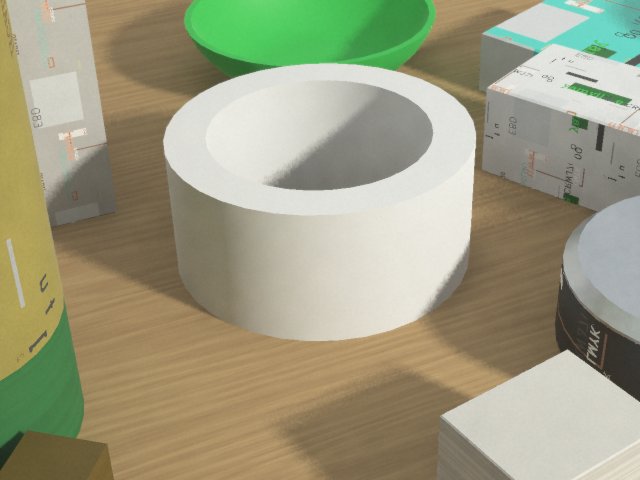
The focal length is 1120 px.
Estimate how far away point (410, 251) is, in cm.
35.0
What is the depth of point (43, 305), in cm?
29.5
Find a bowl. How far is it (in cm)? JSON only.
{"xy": [307, 32], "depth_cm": 54.7}
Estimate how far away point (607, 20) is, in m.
0.492
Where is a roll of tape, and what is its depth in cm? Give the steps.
Position in the image: (321, 236)
Opposite edges: (171, 202), (471, 202)
Size in pixels = 471 - 171 = 300 px
Physical size: about 9.8 cm
Distance = focal length * physical size / size in pixels = 1120 * 9.8 / 300 = 36.6 cm
